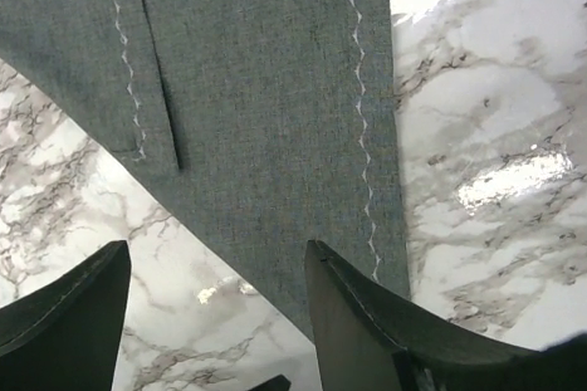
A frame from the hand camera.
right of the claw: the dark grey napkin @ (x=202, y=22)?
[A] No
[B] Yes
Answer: [A]
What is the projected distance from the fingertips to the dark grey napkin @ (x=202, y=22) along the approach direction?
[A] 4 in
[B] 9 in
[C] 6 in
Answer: [B]
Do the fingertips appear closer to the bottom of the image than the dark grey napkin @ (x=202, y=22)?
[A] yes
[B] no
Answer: [A]
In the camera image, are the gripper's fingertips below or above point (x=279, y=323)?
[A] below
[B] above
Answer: [B]
